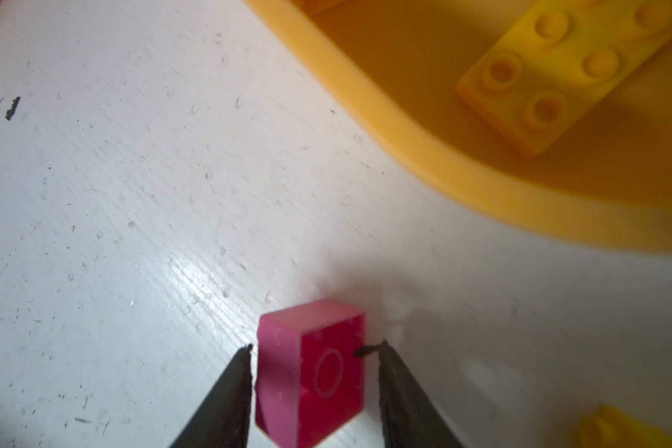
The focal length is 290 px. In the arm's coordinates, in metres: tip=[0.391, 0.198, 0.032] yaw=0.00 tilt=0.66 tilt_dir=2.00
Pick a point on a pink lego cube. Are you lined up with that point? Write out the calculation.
Pink lego cube: at (310, 337)
Where the gripper would land if lowered vertically: (313, 361)
Error right in the image ≈ 0.004 m
Error up in the image ≈ 0.012 m
Image right, in the arm's axes = (cos(yaw), sin(yaw)) = (cos(0.00), sin(0.00)) = (1.000, 0.000)
Image up, in the arm's axes = (-sin(yaw), cos(yaw)) = (0.000, 1.000)
Move = error right · image right + error up · image up = 0.004 · (1.000, 0.000) + 0.012 · (0.000, 1.000) = (0.004, 0.012) m
Goal = tip + move = (0.391, 0.198) + (0.004, 0.012) = (0.395, 0.210) m
Length of the move = √(0.004² + 0.012²) = 0.013 m
Lined up (within 0.02 m)? 0.013 < 0.02, so yes
